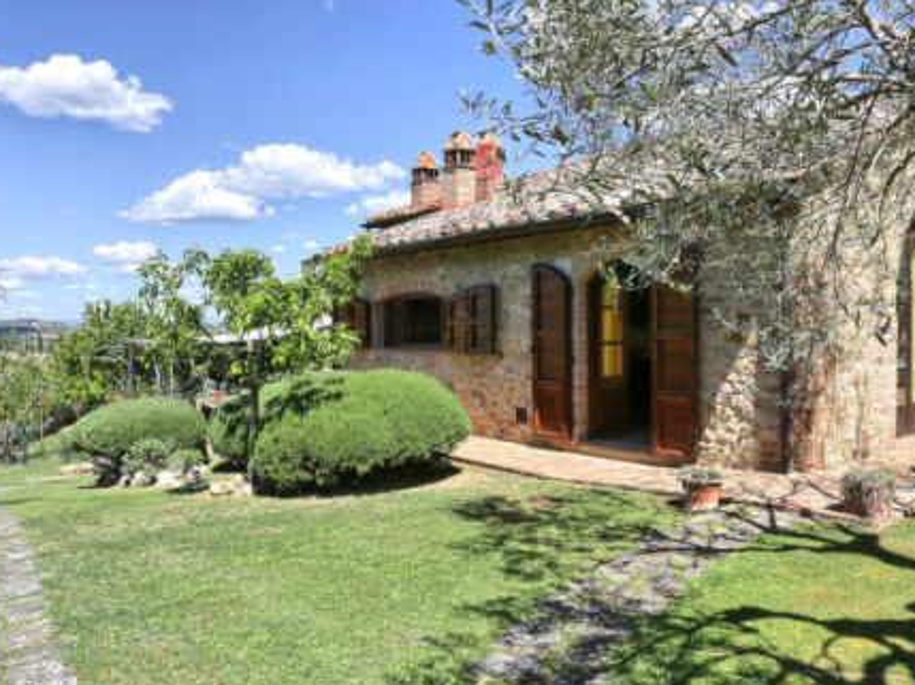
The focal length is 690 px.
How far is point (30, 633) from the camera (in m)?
4.158
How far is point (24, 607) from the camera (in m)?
4.594
